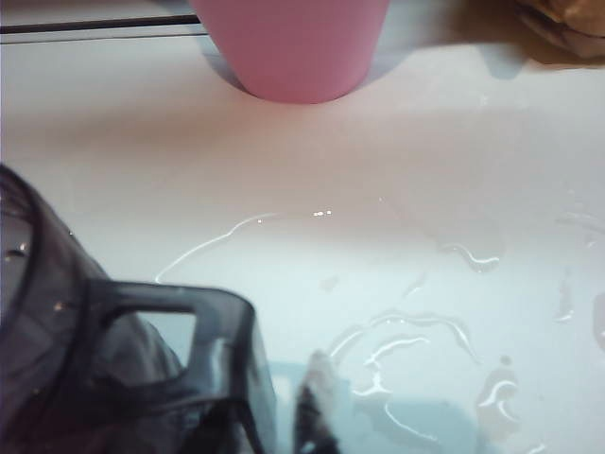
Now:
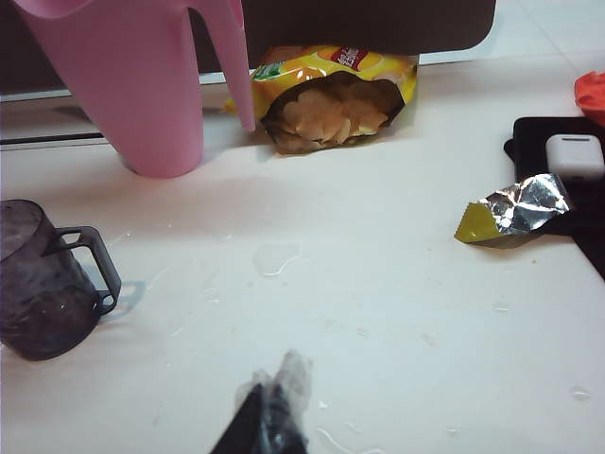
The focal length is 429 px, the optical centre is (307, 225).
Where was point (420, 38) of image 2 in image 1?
out of view
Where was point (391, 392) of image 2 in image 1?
out of view
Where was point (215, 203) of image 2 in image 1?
[429, 166]
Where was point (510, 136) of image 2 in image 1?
out of view
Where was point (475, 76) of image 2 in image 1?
out of view
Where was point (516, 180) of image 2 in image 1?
out of view
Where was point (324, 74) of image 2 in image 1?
out of view
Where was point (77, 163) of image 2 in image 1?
[133, 66]
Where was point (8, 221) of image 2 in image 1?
out of view
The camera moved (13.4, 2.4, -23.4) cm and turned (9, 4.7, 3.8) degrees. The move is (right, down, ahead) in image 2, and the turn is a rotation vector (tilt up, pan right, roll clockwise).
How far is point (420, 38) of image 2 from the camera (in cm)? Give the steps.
In image 1: out of view, so can't triangulate
Estimated depth ≈ 56.3 cm
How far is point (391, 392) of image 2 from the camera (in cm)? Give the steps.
In image 1: out of view, so can't triangulate
Estimated depth ≈ 27.2 cm
